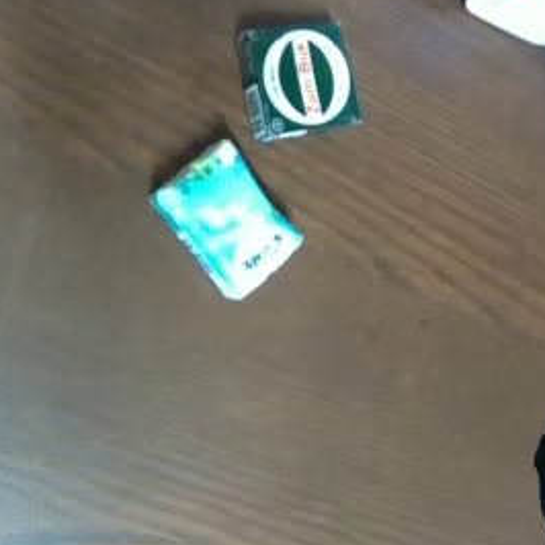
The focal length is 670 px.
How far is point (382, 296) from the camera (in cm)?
42.6
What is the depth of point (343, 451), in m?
0.408
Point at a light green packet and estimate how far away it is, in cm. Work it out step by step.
Pixel: (228, 218)
Edges: (185, 164), (272, 273)
Span in pixels = sqrt((272 - 185)**2 + (273 - 164)**2) = 139 px
Actual span ~ 7.7 cm
Distance from the camera = focal length * actual span / span in pixels = 670 * 7.7 / 139 = 37.1 cm
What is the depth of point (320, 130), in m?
0.395
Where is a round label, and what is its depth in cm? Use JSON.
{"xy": [296, 82], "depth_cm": 39.0}
